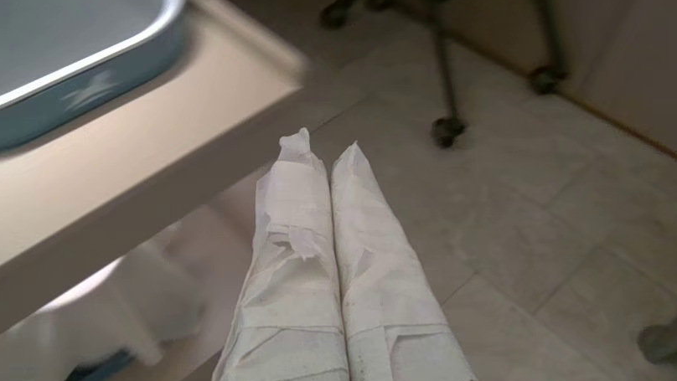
the point at (519, 55) or the point at (624, 223) in front:
the point at (624, 223)
distance camera to the point at (143, 273):
0.79 m
the tiled floor at (578, 244) camera depth:
1.62 m
depth to the point at (540, 33):
1.96 m
distance from camera to the point at (560, 76):
1.97 m
